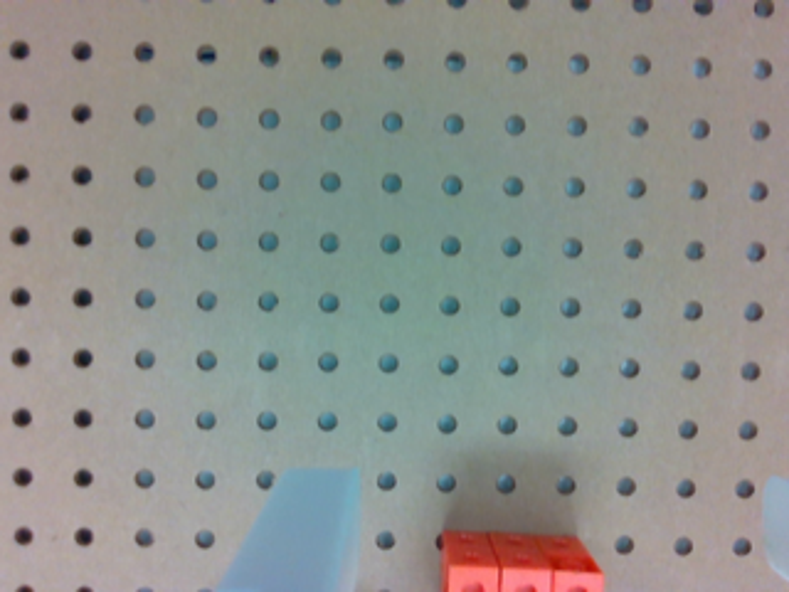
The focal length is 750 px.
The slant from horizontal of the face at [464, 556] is 90 deg.
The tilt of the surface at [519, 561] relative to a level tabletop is 90 deg.
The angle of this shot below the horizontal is 87 deg.
